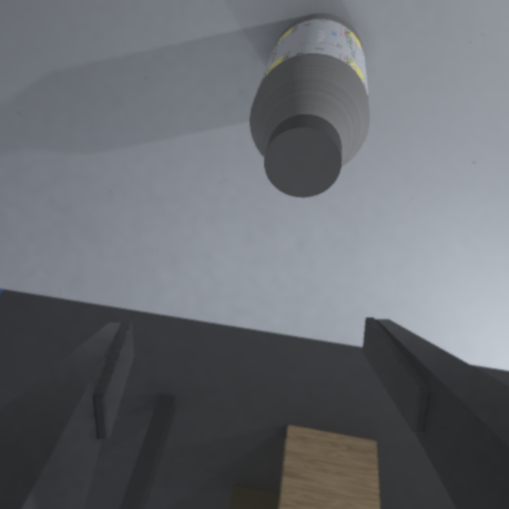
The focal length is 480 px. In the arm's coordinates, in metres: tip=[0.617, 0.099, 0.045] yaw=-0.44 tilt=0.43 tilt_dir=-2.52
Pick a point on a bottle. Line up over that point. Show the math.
Bottle: at (312, 105)
Where the gripper would land: (281, 179)
Error right in the picture: about 0.008 m
Error up in the picture: about 0.024 m
Picture right, in the arm's axes = (cos(yaw), sin(yaw)) = (cos(-0.44), sin(-0.44)) = (0.905, -0.426)
Picture up, in the arm's axes = (-sin(yaw), cos(yaw)) = (0.426, 0.905)
Move = error right * picture right + error up * picture up = 0.008 * (0.905, -0.426) + 0.024 * (0.426, 0.905) = (0.017, 0.018) m
New position = tip + move = (0.617, 0.099) + (0.017, 0.018) = (0.634, 0.117) m
Distance to move = sqrt(0.017^2 + 0.018^2) = 0.025 m
Lined up already (within 0.02 m)? 0.025 >= 0.02, so no
